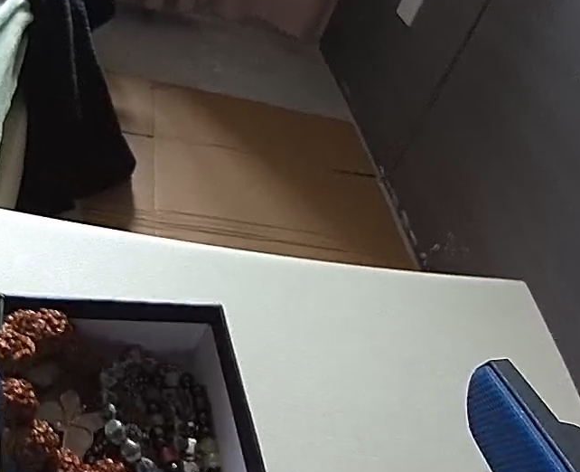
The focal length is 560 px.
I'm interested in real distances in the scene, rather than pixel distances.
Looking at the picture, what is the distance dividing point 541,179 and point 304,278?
2.186ft

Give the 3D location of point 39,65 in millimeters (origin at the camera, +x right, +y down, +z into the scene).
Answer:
(-311, -211, 620)

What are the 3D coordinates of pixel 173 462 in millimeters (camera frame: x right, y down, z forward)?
(-50, 102, 231)

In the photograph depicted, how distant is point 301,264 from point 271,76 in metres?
1.235

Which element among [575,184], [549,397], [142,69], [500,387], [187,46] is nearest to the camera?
[500,387]

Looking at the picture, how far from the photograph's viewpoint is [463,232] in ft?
3.447

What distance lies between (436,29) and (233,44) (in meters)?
0.647

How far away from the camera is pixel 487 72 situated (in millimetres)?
1029

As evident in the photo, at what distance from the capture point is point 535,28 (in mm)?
908

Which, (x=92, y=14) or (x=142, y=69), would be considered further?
(x=142, y=69)

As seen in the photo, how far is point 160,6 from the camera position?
148.6 centimetres

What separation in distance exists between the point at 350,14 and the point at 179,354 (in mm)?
1526

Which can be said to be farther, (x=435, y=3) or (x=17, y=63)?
(x=435, y=3)

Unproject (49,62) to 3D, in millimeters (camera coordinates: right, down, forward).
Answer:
(-299, -216, 626)

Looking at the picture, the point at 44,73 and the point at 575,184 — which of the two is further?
the point at 575,184

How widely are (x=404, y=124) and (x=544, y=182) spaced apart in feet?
1.578

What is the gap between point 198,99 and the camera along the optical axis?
4.312 feet

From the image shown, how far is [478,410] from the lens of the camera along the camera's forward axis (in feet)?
0.354

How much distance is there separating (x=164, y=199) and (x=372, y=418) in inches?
30.97

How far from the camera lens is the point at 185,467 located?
0.233 meters

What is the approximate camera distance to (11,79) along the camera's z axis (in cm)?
48.5

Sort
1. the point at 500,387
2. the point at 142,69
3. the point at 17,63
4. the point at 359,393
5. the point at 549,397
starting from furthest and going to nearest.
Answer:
1. the point at 142,69
2. the point at 17,63
3. the point at 549,397
4. the point at 359,393
5. the point at 500,387

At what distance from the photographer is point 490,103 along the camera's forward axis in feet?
3.342
